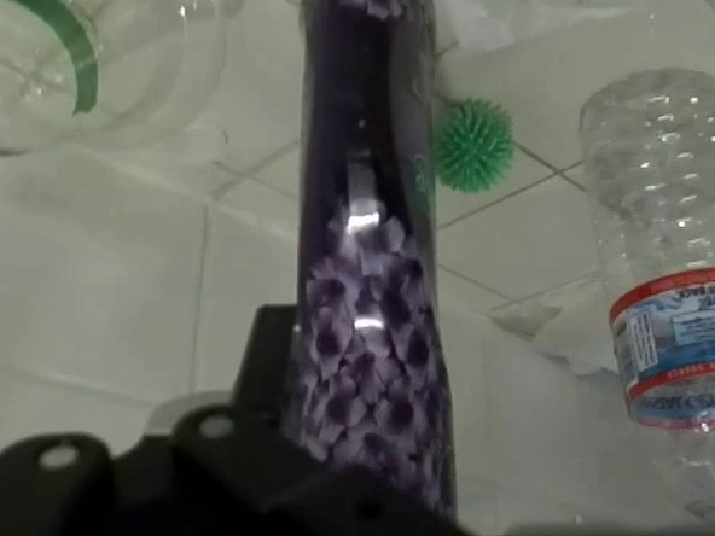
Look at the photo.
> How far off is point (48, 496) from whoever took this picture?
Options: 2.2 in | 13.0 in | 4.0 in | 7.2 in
4.0 in
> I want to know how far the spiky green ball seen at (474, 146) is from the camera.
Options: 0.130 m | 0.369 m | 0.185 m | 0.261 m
0.369 m
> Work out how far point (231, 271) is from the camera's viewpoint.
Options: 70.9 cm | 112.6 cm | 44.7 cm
44.7 cm
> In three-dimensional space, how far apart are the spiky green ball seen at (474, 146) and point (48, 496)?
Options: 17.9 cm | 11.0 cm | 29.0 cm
29.0 cm
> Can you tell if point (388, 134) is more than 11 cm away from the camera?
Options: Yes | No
Yes
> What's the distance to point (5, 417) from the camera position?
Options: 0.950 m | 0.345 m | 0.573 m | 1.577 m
0.345 m
